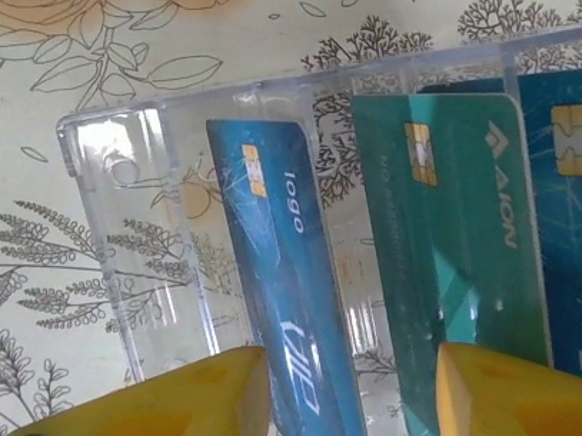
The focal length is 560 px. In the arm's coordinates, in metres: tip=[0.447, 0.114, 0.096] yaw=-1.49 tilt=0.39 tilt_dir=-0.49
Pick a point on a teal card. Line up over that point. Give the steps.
Teal card: pixel (444, 157)
Where the gripper would land: (342, 346)
Gap right in the picture ≈ 0.016 m
Gap up in the picture ≈ 0.035 m
Picture right, in the arm's axes = (cos(yaw), sin(yaw)) = (cos(-1.49), sin(-1.49)) = (0.081, -0.997)
Picture up, in the arm's axes = (-sin(yaw), cos(yaw)) = (0.997, 0.081)
Move = gap right × picture right + gap up × picture up = 0.016 × (0.081, -0.997) + 0.035 × (0.997, 0.081) = (0.036, -0.013) m
New position = tip + move = (0.447, 0.114) + (0.036, -0.013) = (0.483, 0.101) m
Distance to move = √(0.036² + (-0.013)²) = 0.038 m
Lined up to begin with (within 0.02 m)? 0.038 ≥ 0.02, so no
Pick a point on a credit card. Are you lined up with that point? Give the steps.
Credit card: pixel (262, 162)
Where the gripper would land: (342, 346)
Gap right in the picture ≈ -0.012 m
Gap up in the picture ≈ 0.033 m
Picture right, in the arm's axes = (cos(yaw), sin(yaw)) = (cos(-1.49), sin(-1.49)) = (0.081, -0.997)
Picture up, in the arm's axes = (-sin(yaw), cos(yaw)) = (0.997, 0.081)
Move = gap right × picture right + gap up × picture up = -0.012 × (0.081, -0.997) + 0.033 × (0.997, 0.081) = (0.032, 0.015) m
New position = tip + move = (0.447, 0.114) + (0.032, 0.015) = (0.479, 0.129) m
Distance to move = √(0.032² + 0.015²) = 0.035 m
Lined up (within 0.02 m)? 0.035 ≥ 0.02, so no
